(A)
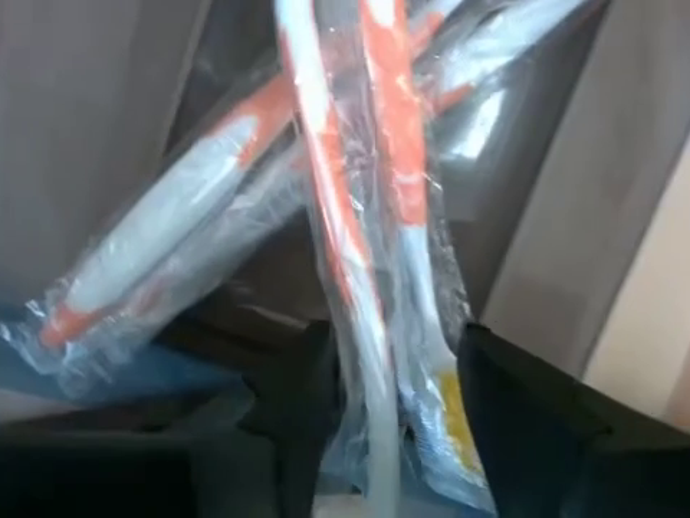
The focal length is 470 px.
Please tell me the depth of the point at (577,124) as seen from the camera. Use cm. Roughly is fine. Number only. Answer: 16
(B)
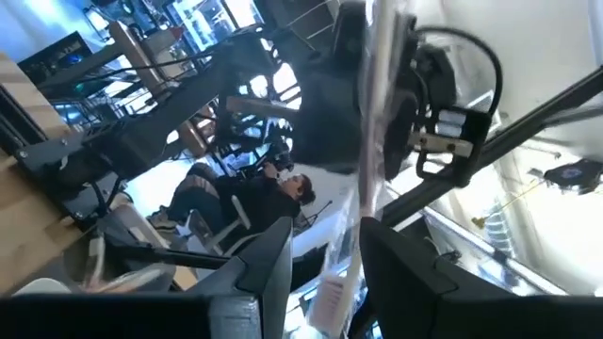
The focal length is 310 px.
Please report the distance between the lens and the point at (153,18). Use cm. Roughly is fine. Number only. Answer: 349
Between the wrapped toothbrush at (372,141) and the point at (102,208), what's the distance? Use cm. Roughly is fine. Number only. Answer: 50
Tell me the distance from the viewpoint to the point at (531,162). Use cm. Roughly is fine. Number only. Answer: 274
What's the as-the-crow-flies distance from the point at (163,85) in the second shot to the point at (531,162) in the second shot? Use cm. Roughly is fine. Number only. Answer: 305
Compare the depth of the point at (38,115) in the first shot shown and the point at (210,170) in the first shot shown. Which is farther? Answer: point at (38,115) in the first shot shown
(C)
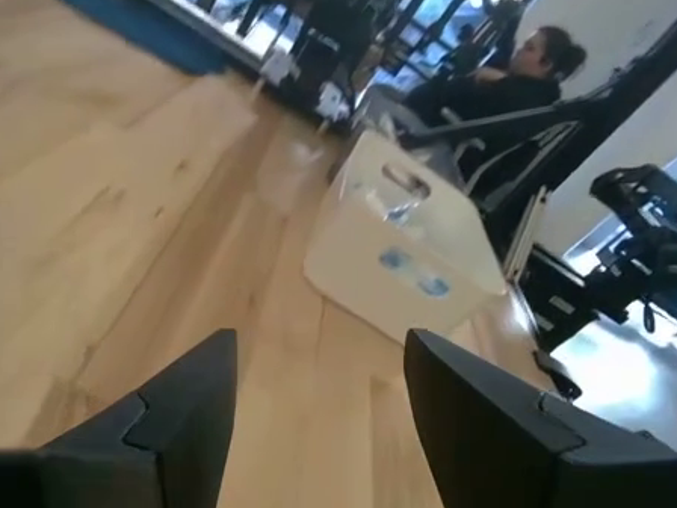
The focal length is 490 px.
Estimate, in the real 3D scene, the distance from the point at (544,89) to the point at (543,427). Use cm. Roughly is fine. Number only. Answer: 249
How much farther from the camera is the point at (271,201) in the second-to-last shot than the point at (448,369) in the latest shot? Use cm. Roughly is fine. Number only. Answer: 220
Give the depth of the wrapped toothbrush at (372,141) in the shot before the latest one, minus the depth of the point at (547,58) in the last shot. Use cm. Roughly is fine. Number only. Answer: -219
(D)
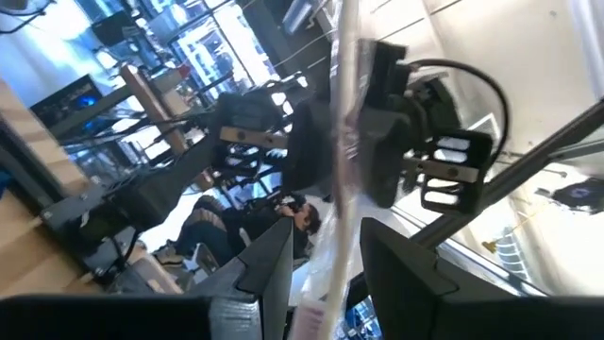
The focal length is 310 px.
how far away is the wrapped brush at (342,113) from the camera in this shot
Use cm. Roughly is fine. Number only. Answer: 11
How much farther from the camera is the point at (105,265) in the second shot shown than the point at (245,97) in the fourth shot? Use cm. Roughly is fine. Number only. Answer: 23
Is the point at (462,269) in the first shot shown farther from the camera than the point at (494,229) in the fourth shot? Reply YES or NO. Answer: NO
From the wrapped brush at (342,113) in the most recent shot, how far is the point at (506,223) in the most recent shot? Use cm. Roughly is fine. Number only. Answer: 373
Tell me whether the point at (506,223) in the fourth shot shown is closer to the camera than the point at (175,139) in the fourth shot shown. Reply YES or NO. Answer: NO
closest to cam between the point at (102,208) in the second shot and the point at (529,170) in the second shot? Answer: point at (102,208) in the second shot
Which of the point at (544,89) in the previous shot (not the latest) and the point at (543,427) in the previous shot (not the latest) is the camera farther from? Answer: point at (544,89) in the previous shot (not the latest)
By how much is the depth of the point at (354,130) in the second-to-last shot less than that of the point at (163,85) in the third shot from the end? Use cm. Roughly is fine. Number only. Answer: 91
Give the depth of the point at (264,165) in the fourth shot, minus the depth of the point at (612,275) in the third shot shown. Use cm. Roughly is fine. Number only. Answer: -63
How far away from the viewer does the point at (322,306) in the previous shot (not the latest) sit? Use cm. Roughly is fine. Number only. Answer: 37
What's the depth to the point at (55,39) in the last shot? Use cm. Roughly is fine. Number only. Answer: 296
